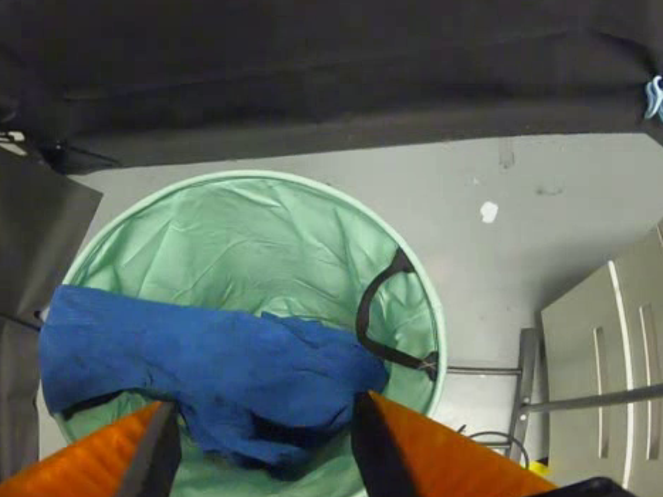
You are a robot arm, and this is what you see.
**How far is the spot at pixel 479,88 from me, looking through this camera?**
0.861 m

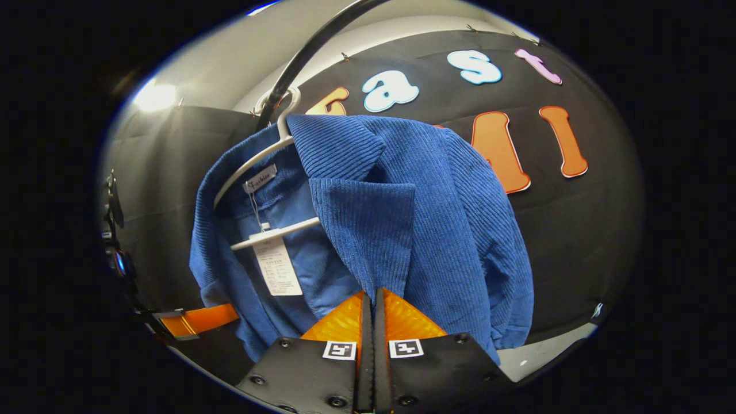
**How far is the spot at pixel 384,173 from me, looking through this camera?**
0.160 m

